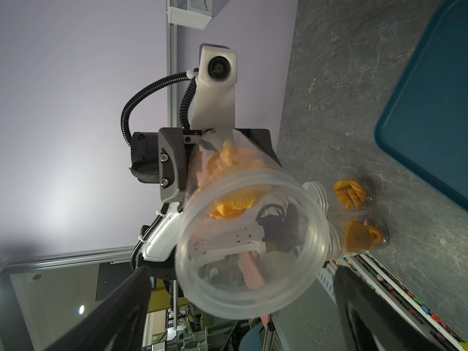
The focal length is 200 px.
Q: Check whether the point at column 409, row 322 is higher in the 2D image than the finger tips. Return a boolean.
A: False
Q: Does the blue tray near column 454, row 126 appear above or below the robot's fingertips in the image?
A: Above
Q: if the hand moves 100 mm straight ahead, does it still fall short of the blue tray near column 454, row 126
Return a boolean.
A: True
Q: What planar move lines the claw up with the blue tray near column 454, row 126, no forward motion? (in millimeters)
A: Right 282 mm, up 7 mm
